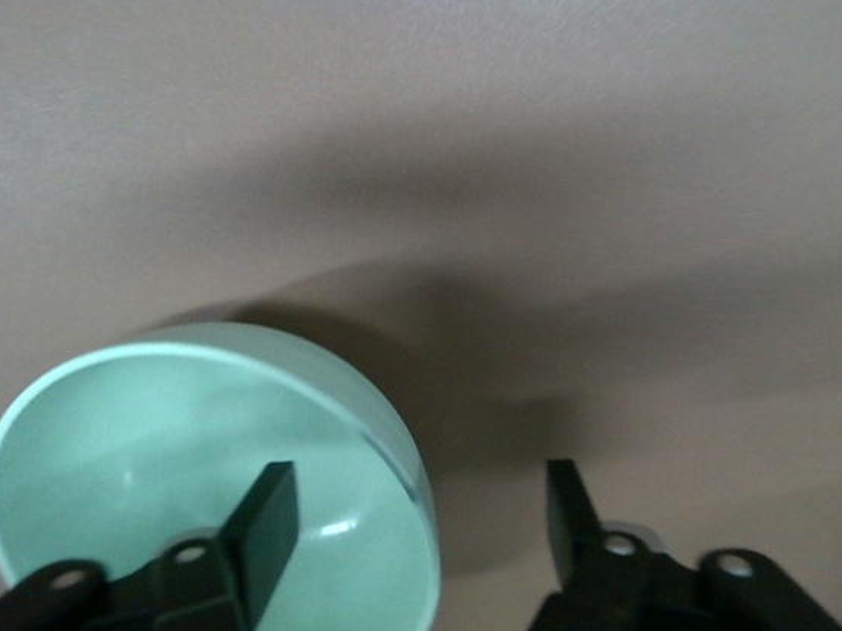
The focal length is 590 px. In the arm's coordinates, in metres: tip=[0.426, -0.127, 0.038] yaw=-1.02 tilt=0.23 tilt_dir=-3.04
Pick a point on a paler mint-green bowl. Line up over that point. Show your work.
Paler mint-green bowl: at (132, 447)
Spot straight below the gripper: (422, 481)
Gap right in the picture ~ -0.108 m
Gap up in the picture ~ -0.018 m (measured in the arm's xy plane; from this camera angle, the point appears above the landing spot)
Picture right, in the arm's axes = (cos(yaw), sin(yaw)) = (cos(-1.02), sin(-1.02)) = (0.523, -0.852)
Picture up, in the arm's axes = (-sin(yaw), cos(yaw)) = (0.852, 0.523)
Move = gap right * picture right + gap up * picture up = -0.108 * (0.523, -0.852) + (-0.018) * (0.852, 0.523) = (-0.072, 0.083) m
Goal = tip + move = (0.426, -0.127) + (-0.072, 0.083) = (0.354, -0.044) m
Length of the move = sqrt((-0.072)**2 + 0.083**2) = 0.110 m
Already lined up (within 0.02 m)? 0.110 >= 0.02, so no
